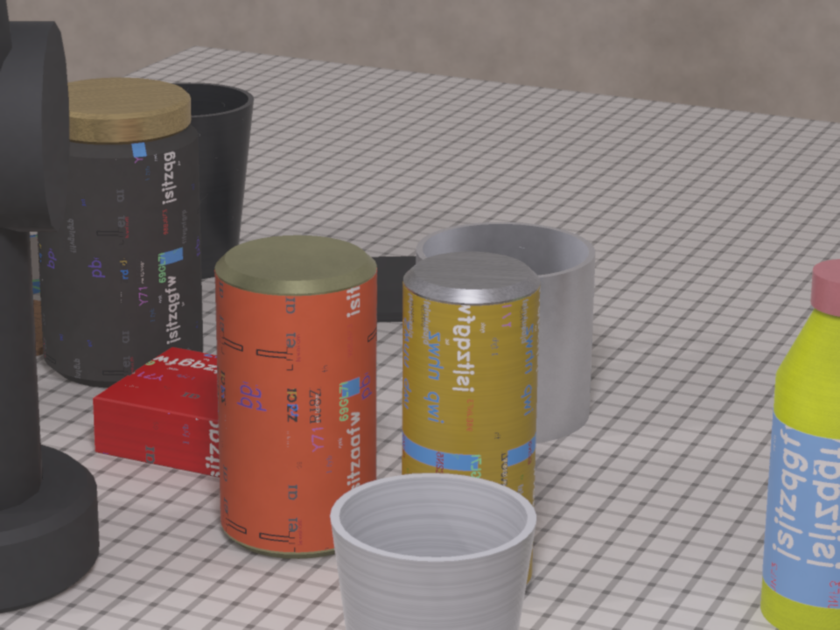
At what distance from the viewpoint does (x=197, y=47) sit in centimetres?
179.3

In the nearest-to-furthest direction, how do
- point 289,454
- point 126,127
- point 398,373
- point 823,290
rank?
point 823,290 < point 289,454 < point 126,127 < point 398,373

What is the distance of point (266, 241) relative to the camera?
963 mm

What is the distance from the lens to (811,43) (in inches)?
141.70

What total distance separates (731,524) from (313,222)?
1.509 ft

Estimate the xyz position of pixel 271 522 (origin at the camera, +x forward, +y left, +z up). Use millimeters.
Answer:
(949, 61, -85)

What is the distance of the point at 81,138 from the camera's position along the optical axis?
108.8 centimetres

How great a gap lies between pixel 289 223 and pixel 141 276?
0.28m

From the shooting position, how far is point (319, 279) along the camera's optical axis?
918mm

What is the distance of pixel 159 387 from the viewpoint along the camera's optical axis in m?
1.06

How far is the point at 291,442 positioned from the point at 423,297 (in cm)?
9.8

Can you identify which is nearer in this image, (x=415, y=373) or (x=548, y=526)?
(x=415, y=373)

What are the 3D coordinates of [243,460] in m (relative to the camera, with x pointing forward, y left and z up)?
(0.947, 0.072, -0.060)

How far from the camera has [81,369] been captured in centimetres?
112.6

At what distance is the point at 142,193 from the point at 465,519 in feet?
1.11

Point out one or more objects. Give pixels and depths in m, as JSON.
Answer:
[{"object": "can", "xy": [294, 388], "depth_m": 0.928}]

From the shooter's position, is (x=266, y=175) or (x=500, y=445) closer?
(x=500, y=445)

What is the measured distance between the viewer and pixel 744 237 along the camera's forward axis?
136.3 cm
